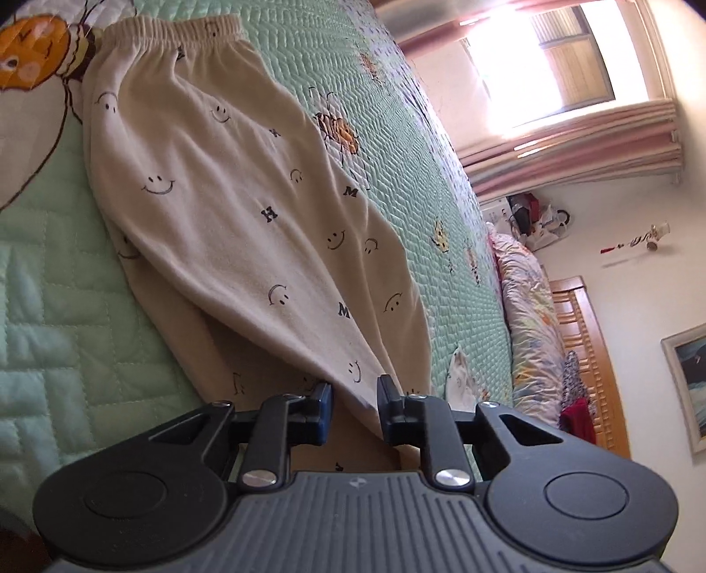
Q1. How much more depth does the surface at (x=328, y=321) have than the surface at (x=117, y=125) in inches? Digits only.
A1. 3.2

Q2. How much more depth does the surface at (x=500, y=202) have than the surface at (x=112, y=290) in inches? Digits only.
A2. 87.7

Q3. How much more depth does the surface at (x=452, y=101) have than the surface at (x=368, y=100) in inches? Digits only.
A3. 63.1

